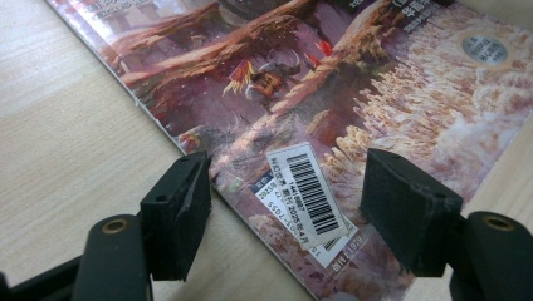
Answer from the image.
> In which direction, rightward or leftward from the camera, would a sideways sweep of the magazine @ (302, 82) bring it into contact with the round silver sticker @ (483, 48)?
A: leftward
B: rightward
B
> Which side of the magazine @ (302, 82) is the inner side, facing the round silver sticker @ (483, 48), in the image, left or right?
A: left
B: right
B
